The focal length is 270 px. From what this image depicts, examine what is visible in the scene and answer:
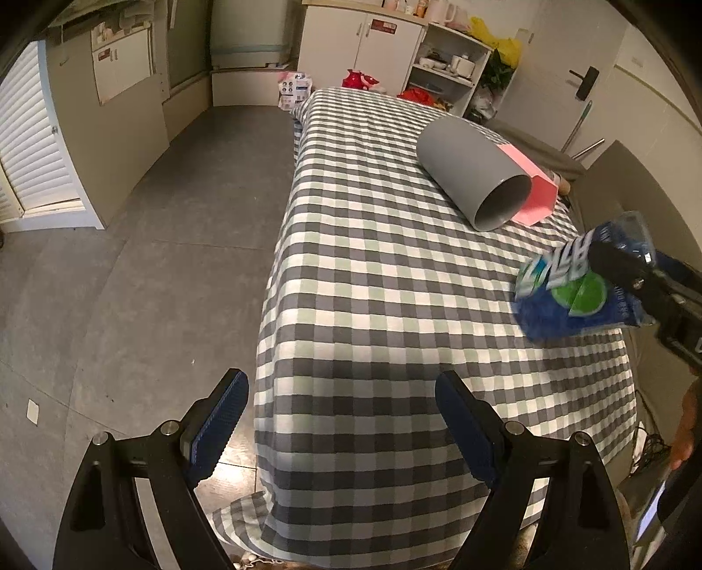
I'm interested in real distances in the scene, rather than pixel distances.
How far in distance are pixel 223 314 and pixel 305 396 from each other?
612mm

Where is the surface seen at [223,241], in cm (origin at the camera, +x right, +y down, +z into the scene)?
(-36.6, -18.4, 77.5)

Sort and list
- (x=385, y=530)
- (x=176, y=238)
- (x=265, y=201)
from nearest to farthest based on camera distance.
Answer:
(x=385, y=530) < (x=176, y=238) < (x=265, y=201)

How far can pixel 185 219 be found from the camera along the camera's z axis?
797 mm

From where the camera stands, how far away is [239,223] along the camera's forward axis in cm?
81.9

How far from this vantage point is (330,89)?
34.6 cm

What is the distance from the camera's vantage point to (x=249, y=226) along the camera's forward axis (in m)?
0.821

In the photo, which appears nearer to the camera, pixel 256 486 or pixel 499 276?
pixel 499 276

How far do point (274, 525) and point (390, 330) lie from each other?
0.123 meters

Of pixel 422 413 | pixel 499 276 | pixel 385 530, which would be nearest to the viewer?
pixel 385 530

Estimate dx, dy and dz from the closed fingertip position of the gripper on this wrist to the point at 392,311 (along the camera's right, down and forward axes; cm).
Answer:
(3.0, -2.8, 2.5)

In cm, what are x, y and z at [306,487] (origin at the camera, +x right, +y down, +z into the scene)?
(-1.6, 8.6, 10.2)

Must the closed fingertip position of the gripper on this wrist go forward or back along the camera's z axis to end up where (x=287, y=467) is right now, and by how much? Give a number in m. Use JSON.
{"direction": "back", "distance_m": 0.025}

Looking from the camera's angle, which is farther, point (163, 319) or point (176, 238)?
point (176, 238)

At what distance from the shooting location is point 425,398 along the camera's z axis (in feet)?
0.434

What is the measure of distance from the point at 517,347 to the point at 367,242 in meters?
0.131

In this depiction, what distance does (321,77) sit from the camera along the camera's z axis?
1.280m

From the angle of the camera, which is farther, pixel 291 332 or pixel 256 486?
pixel 256 486

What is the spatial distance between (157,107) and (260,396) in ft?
4.551

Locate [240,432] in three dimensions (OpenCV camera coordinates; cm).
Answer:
(-23.5, 30.8, 54.5)

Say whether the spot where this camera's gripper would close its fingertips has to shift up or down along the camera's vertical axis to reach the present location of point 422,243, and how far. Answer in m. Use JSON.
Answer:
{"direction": "up", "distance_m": 0.076}

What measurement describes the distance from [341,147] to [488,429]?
26.3 cm

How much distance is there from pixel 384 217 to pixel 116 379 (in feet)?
2.466

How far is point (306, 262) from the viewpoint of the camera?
16.1 cm

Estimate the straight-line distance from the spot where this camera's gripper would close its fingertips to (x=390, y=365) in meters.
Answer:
0.028

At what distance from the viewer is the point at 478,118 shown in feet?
5.169

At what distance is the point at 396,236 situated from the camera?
18.7 cm
